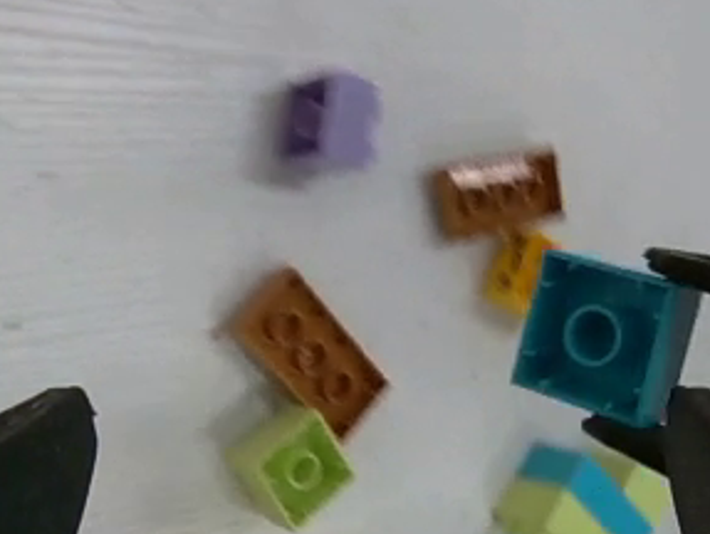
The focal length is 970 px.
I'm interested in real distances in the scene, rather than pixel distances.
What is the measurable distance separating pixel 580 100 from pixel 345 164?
16.1 centimetres

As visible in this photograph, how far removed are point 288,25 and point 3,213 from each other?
0.411 feet

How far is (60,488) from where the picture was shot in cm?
14.1

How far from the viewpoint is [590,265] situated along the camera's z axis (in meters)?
0.21

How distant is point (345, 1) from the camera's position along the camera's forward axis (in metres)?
0.38

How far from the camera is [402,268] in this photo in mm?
395

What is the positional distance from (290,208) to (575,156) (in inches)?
6.18

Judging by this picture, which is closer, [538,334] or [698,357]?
[538,334]

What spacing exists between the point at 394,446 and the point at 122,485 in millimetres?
115

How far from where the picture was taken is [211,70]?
347 mm

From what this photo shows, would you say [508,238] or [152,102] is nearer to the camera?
[152,102]

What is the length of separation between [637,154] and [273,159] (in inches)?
8.13

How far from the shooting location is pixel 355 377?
1.211 feet

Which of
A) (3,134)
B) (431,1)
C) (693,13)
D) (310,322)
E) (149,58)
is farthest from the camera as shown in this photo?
(693,13)

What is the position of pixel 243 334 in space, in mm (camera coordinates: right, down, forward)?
(-39, 24, 344)

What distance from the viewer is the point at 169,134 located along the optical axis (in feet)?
1.11

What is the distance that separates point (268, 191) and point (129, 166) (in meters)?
0.05

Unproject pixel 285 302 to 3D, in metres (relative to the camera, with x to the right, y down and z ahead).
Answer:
(-0.025, 0.013, 0.356)

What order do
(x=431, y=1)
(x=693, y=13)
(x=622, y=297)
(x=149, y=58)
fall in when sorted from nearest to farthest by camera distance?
(x=622, y=297)
(x=149, y=58)
(x=431, y=1)
(x=693, y=13)

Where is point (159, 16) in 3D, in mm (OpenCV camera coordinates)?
(-66, -85, 336)

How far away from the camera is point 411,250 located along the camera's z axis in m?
0.40

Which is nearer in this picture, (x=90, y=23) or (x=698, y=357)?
(x=90, y=23)

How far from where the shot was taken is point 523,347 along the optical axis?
0.22 meters
